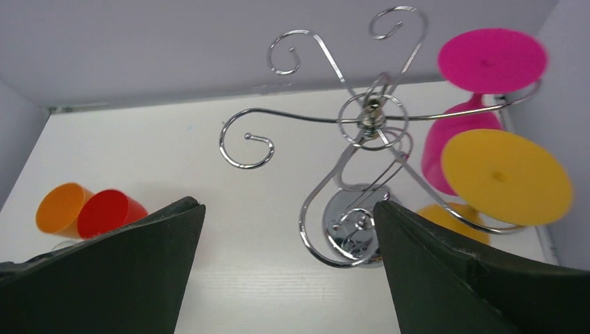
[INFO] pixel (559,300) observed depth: 5.0cm.
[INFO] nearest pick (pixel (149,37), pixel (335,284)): Pixel (335,284).
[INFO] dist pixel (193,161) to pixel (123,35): 29.0cm.
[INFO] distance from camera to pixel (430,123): 59.1cm.
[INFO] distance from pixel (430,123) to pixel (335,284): 35.9cm.
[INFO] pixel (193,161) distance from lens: 66.0cm.
